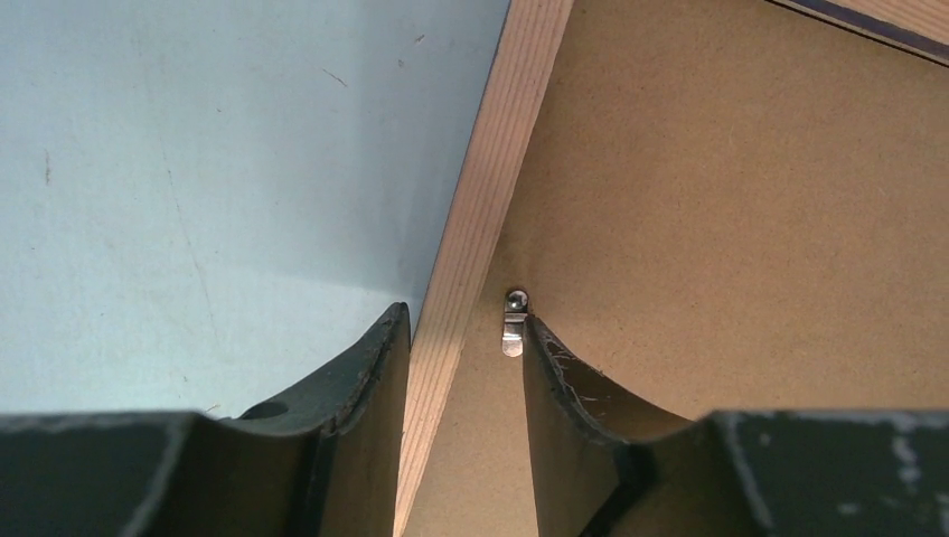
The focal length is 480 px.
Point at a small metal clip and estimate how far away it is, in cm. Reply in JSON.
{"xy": [515, 301], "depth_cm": 15.6}
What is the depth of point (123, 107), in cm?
13.7
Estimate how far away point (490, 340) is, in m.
0.160
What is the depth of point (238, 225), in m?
0.149
